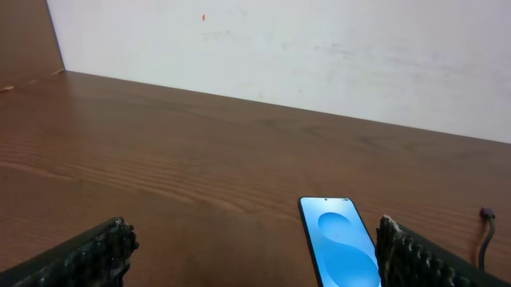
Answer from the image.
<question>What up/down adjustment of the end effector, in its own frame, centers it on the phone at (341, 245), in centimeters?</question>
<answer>down 15.7 cm</answer>
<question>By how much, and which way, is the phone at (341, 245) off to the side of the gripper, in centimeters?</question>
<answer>right 9.4 cm</answer>
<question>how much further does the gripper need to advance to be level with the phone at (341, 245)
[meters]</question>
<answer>0.138 m</answer>
